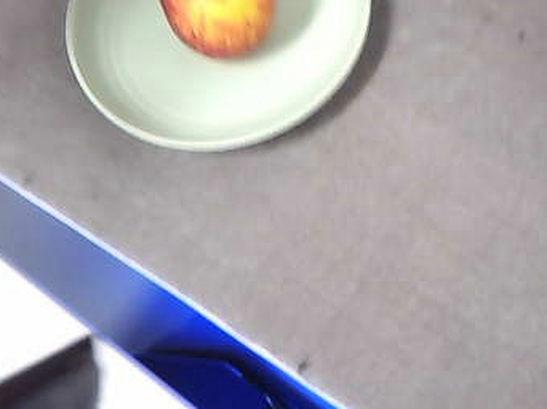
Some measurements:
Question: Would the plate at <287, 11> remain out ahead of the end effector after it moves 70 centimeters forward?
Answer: No

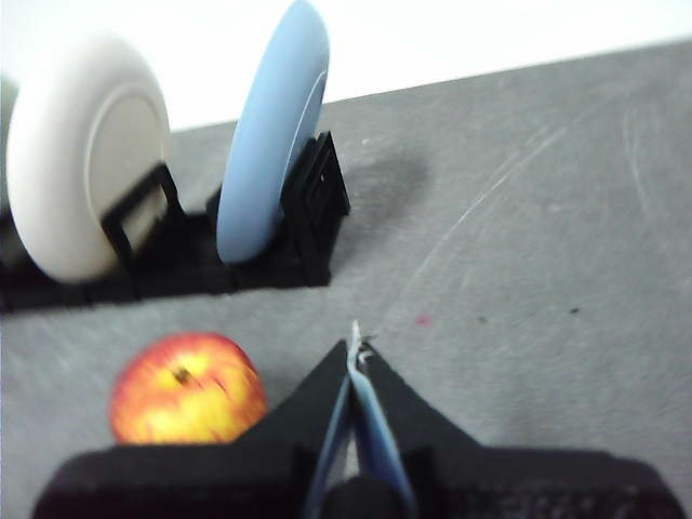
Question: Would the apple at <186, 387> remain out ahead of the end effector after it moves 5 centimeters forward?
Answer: Yes

